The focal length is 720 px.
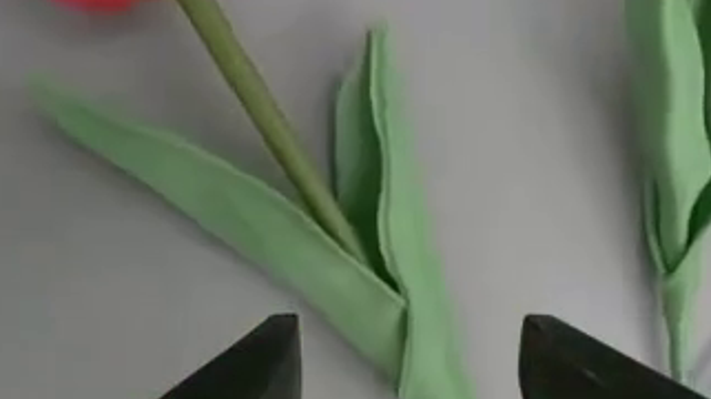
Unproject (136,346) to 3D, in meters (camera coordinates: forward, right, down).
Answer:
(0.129, -0.040, 0.027)

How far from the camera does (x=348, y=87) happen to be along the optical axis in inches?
5.23

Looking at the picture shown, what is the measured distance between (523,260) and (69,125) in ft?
0.359

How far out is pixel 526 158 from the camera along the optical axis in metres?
0.166

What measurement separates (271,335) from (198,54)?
53mm

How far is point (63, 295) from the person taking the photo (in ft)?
0.393

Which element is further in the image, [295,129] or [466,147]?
[466,147]

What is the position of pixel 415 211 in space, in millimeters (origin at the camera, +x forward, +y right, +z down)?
(141, 12, 2)

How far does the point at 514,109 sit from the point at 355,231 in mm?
51

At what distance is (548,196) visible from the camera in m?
0.173

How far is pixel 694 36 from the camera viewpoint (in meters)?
0.157

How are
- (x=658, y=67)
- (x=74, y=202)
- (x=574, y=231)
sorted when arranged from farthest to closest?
(x=574, y=231)
(x=658, y=67)
(x=74, y=202)

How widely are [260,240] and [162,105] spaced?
28 millimetres

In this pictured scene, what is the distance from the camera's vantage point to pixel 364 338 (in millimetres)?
140

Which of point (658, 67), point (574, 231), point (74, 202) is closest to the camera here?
point (74, 202)

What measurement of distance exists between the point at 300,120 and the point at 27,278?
55 mm

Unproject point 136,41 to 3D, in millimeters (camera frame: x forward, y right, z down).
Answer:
(117, -36, -26)

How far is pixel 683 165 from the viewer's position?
6.54 inches

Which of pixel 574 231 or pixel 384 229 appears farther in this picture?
pixel 574 231

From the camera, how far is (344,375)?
0.506 ft

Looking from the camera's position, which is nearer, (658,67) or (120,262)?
(120,262)

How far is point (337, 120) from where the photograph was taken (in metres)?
0.134

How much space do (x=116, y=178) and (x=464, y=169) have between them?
74 millimetres
